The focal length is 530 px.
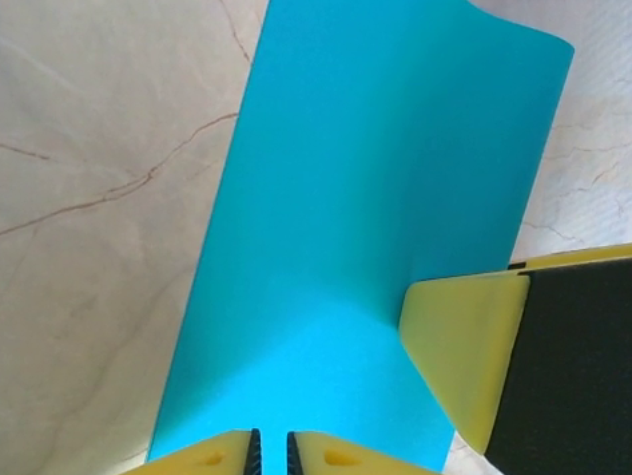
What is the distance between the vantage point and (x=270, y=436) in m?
0.12

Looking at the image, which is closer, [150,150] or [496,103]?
[150,150]

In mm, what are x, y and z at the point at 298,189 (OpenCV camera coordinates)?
(-4, -9, 103)

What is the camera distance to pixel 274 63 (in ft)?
0.30

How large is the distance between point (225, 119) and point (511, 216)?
0.12 metres

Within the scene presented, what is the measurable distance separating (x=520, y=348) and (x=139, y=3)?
0.278 feet

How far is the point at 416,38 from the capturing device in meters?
0.12

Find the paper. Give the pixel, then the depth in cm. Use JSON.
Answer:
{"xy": [370, 204], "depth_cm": 12.1}

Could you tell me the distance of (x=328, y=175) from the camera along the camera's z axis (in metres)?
0.11

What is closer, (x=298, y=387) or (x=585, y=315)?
(x=585, y=315)

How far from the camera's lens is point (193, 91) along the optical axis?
0.08 meters

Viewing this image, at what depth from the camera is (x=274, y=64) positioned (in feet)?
0.30

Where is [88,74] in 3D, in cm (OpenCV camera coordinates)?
(-3.1, -2.2, 6.9)

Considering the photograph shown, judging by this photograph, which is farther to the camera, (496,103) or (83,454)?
(496,103)

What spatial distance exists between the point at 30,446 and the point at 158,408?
2.3 cm

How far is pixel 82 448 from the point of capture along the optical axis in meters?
0.08

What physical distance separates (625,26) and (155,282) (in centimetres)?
20.0

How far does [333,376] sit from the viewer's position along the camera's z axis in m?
0.13
